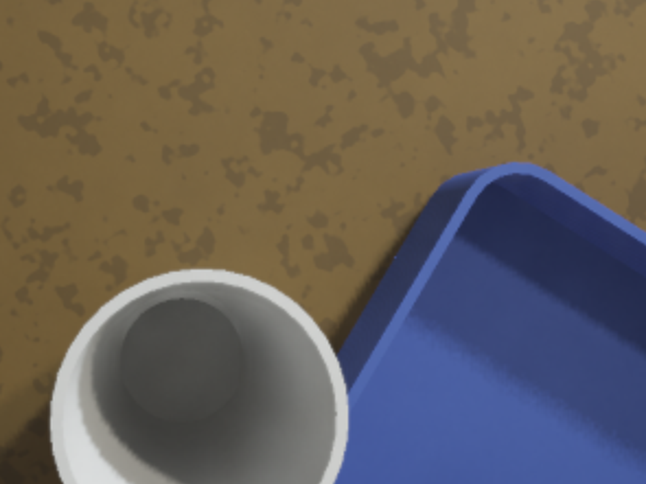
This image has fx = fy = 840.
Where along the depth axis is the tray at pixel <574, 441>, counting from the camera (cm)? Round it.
~34 centimeters
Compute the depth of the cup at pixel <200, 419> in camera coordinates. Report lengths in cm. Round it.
~31 centimeters
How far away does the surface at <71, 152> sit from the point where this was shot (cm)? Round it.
~31 centimeters
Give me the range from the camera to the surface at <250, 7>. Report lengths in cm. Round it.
~32 centimeters
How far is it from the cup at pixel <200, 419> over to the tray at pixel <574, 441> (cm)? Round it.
~15 centimeters
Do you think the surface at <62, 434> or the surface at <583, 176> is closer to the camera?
The surface at <62, 434>
